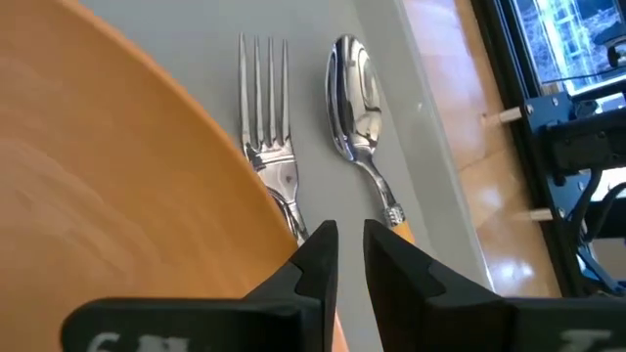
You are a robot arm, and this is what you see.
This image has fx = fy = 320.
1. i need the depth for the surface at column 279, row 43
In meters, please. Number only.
0.144
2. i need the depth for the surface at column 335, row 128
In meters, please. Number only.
0.154
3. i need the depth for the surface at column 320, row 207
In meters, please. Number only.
0.141
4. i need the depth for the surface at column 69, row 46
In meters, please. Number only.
0.077
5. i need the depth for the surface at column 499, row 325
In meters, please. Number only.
0.037
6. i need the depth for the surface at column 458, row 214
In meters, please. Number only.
0.201
